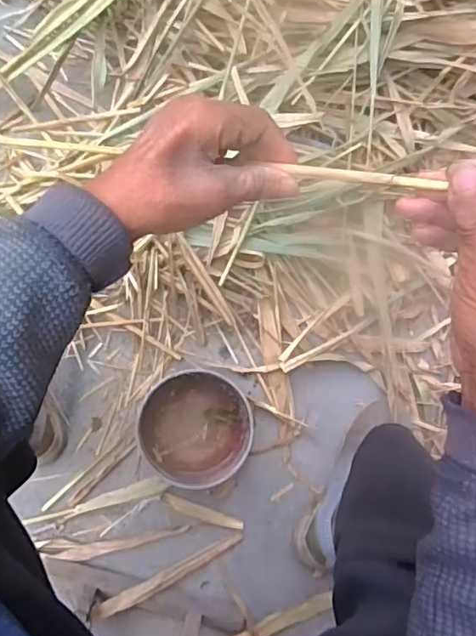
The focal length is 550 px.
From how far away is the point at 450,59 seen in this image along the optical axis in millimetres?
758

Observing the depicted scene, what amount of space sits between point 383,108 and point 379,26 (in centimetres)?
11.6

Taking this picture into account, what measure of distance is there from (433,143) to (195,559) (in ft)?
2.289

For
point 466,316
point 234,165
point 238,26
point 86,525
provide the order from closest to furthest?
1. point 466,316
2. point 234,165
3. point 238,26
4. point 86,525

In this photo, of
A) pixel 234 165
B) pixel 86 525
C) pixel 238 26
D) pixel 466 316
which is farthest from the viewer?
pixel 86 525

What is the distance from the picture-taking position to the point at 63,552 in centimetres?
79.8

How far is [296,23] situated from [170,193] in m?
0.557

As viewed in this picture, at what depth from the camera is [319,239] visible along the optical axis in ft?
2.722

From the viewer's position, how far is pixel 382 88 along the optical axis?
800mm

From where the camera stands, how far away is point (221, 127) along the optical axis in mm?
317

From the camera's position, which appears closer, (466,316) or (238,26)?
(466,316)

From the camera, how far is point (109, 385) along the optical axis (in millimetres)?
825

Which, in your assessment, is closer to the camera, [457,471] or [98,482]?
[457,471]

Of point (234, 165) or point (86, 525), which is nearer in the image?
point (234, 165)

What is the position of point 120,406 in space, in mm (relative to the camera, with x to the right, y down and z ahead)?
(-179, 133, 827)

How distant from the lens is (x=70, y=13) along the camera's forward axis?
747mm

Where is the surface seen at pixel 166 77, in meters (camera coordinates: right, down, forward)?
(-0.104, -0.347, 0.784)

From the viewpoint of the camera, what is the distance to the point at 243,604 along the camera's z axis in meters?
0.808

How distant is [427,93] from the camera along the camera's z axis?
0.805 metres

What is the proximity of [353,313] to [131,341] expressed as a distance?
1.128 feet

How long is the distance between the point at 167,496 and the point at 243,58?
64.1cm

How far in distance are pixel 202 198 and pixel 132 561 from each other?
2.157 feet

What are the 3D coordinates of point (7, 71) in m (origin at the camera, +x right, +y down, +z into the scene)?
(-0.332, -0.354, 0.774)
